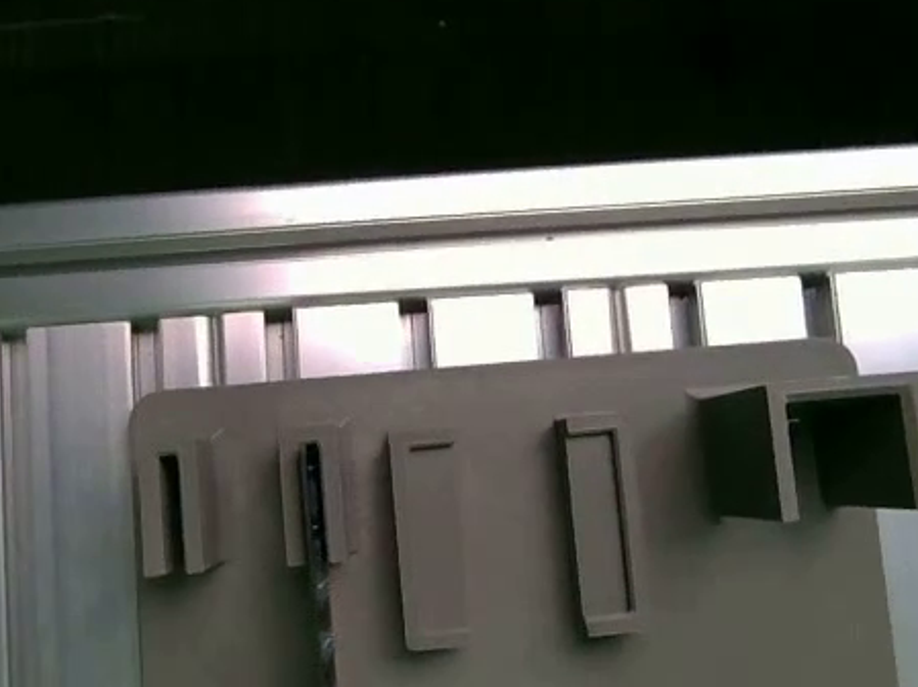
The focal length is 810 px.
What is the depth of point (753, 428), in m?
0.199
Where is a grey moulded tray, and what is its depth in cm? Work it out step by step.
Position in the image: (612, 559)
Edge pixels: (144, 659), (889, 613)
Span in pixels = sqrt((889 - 144)**2 + (659 - 613)**2) = 746 px
Real span ~ 20.8 cm
Distance = focal length * real span / span in pixels = 810 * 20.8 / 746 = 22.6 cm
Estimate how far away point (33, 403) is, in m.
0.233
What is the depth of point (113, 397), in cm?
23.3
